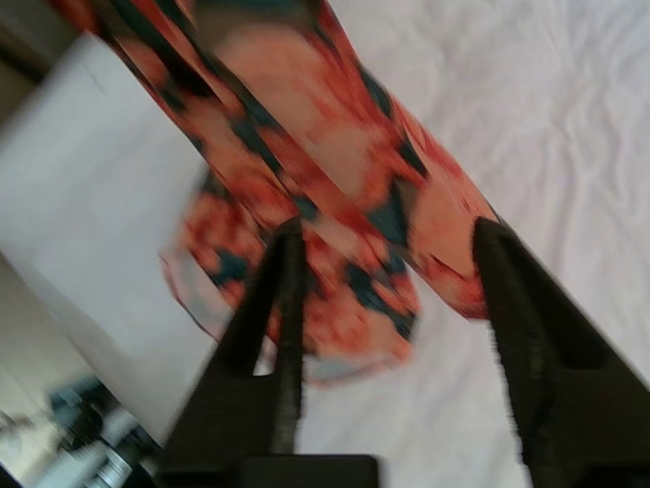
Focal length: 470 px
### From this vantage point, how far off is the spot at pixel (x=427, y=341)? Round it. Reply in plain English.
The range from the camera to the spot at pixel (x=427, y=341) is 24 inches.

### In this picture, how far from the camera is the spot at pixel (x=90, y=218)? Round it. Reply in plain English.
In camera coordinates, the spot at pixel (x=90, y=218) has a depth of 30 inches.

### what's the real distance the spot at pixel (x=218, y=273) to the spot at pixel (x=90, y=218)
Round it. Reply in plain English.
The real-world distance between the spot at pixel (x=218, y=273) and the spot at pixel (x=90, y=218) is approximately 10 inches.

